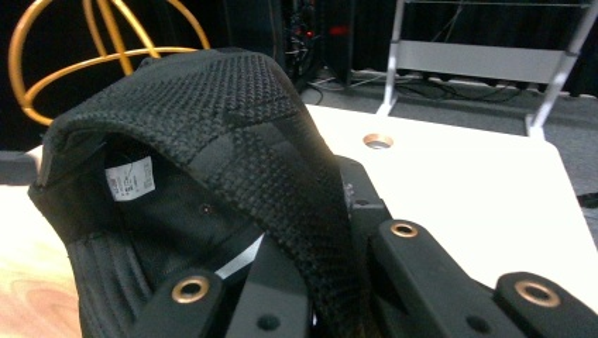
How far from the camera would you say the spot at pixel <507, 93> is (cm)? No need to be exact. 182 centimeters
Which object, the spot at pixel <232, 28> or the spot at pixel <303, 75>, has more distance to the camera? The spot at pixel <303, 75>
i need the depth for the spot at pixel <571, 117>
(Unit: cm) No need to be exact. 161 centimeters
